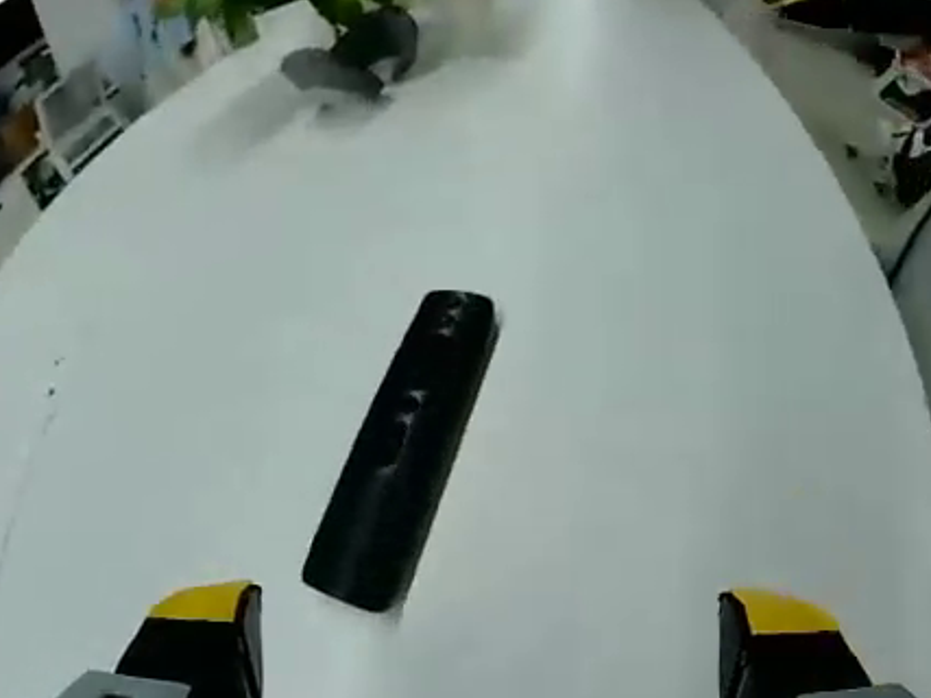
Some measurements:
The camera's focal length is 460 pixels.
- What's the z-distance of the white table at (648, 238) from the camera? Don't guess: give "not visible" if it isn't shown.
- I'd estimate 10.2 inches.
